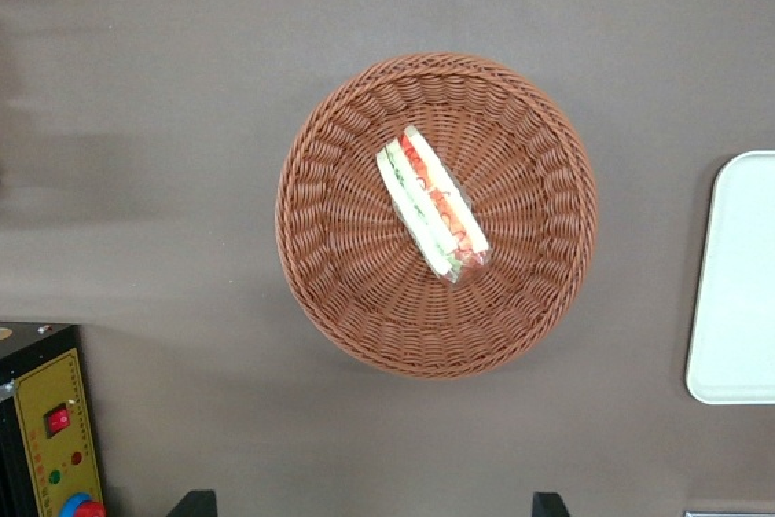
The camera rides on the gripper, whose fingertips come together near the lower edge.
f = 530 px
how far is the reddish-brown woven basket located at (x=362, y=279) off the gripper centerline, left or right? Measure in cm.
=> 4.4 centimeters to the left
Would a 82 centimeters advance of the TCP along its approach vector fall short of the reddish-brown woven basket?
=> no
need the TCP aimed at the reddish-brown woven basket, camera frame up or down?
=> up
